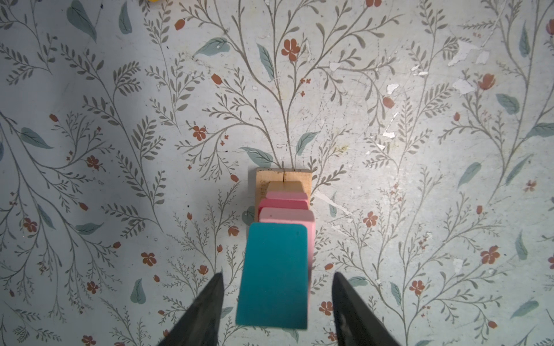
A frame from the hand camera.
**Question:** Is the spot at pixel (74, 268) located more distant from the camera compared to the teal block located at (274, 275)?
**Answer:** Yes

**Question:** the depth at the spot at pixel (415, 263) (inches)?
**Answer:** 7.8

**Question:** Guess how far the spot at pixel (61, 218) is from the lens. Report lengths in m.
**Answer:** 0.208

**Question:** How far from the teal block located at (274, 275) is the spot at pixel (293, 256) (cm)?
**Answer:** 1.2

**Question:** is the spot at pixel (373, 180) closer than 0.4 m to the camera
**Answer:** Yes

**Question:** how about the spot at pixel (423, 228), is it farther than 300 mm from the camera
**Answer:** No

